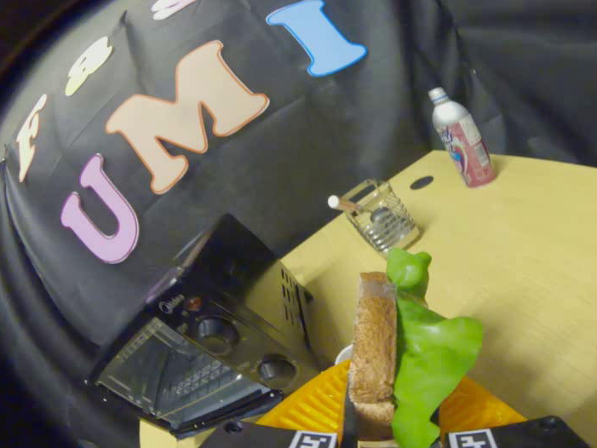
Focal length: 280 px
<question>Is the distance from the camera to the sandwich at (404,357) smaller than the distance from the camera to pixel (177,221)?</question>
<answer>Yes</answer>
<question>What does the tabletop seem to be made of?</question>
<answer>It seems to be made of light-coloured wood.</answer>
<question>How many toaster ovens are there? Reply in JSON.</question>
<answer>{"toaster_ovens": 1}</answer>
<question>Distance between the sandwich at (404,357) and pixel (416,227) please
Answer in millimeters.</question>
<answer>337 millimetres</answer>
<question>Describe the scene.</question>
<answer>A gripper with orange fingers is holding a slice of bread and some green leaf over a light wooden table. A black toaster oven, a basket-like container and a bottle are on the table. Behind them hangs a dark cloth decorated with colourful letters.</answer>
